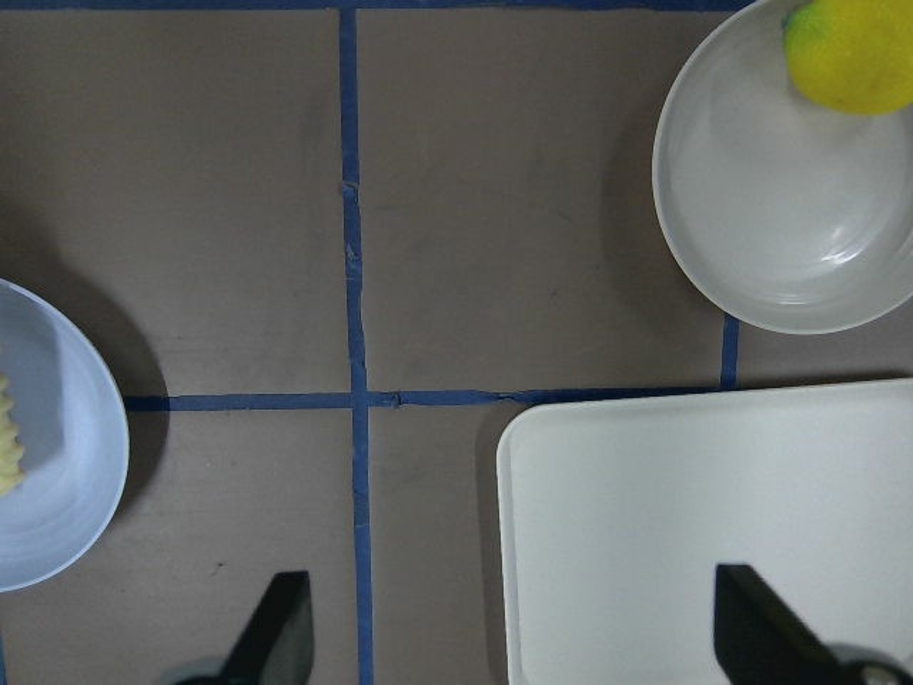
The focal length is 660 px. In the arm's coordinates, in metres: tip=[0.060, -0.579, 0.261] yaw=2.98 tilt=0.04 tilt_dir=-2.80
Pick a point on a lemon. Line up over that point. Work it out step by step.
Lemon: pixel (848, 49)
Spot straight below the gripper: (464, 395)
Offset right in the image ≈ 0.204 m
Offset up in the image ≈ 0.189 m
Image right, in the arm's axes = (cos(yaw), sin(yaw)) = (cos(2.98), sin(2.98)) = (-0.987, 0.161)
Image up, in the arm's axes = (-sin(yaw), cos(yaw)) = (-0.161, -0.987)
Move = offset right × image right + offset up × image up = 0.204 × (-0.987, 0.161) + 0.189 × (-0.161, -0.987) = (-0.232, -0.154) m
Goal = tip + move = (0.060, -0.579) + (-0.232, -0.154) = (-0.172, -0.733) m
Distance to move = √((-0.232)² + (-0.154)²) = 0.278 m
Already lined up (within 0.02 m)? 0.278 ≥ 0.02, so no
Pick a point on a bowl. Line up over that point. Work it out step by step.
Bowl: pixel (67, 413)
Spot straight below the gripper: (464, 395)
Offset right in the image ≈ -0.248 m
Offset up in the image ≈ -0.003 m
Image right, in the arm's axes = (cos(yaw), sin(yaw)) = (cos(2.98), sin(2.98)) = (-0.987, 0.161)
Image up, in the arm's axes = (-sin(yaw), cos(yaw)) = (-0.161, -0.987)
Move = offset right × image right + offset up × image up = -0.248 × (-0.987, 0.161) + (-0.003) × (-0.161, -0.987) = (0.245, -0.037) m
Goal = tip + move = (0.060, -0.579) + (0.245, -0.037) = (0.305, -0.616) m
Distance to move = √(0.245² + (-0.037)²) = 0.248 m
Already lined up (within 0.02 m)? 0.248 ≥ 0.02, so no
